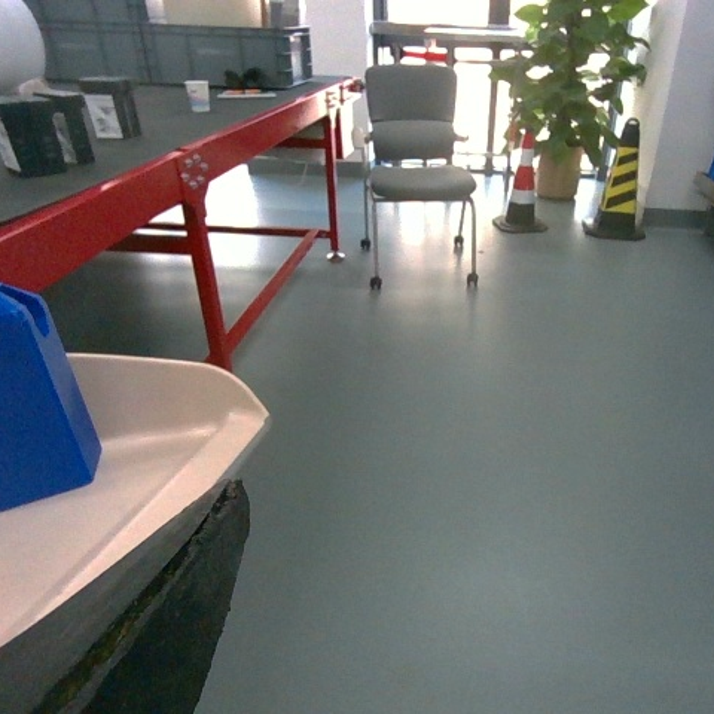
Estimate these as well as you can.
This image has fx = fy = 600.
**Question:** If I wanted my jaws lined up with the tray at (179, 424), how far would I slide sideways? I need it in cm. Round it.
**Answer:** Left 14 cm.

**Question:** how far is the tray at (179, 424) in front of gripper along the direction its pointing
I need it in cm. Round it.
**Answer:** 16 cm.

